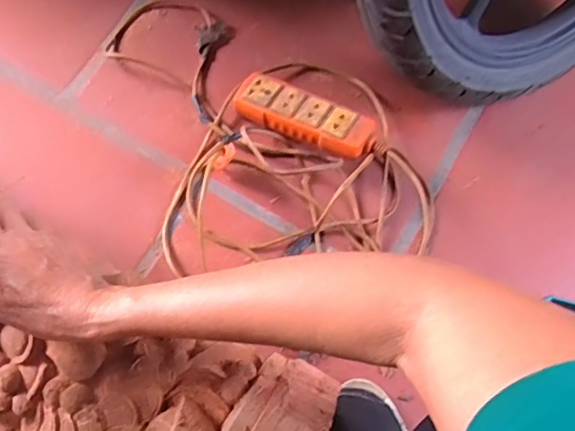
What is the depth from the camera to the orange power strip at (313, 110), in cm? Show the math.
Edges: (238, 89), (372, 145)
Actual size across the line of sight ≈ 19.6 cm
Size in the image = sqrt((372 - 238)^2 + (145 - 89)^2) = 145 px
Focal length ≈ 520 px
Depth = focal length * actual size / size in the image = 520 * 19.6 / 145 = 70.3 cm
